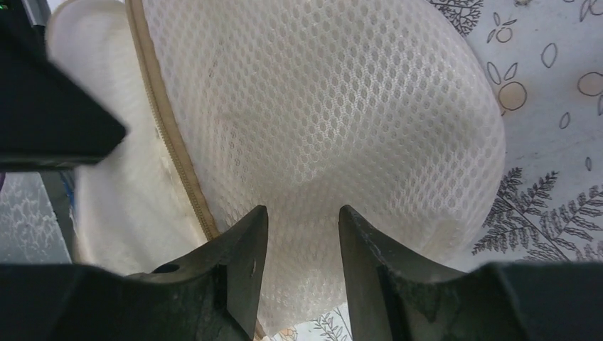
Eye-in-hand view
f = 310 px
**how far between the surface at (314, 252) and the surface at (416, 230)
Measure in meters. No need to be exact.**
0.05

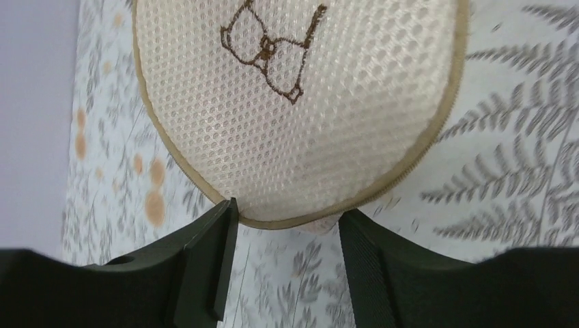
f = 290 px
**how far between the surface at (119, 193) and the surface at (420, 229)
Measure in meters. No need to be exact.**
0.35

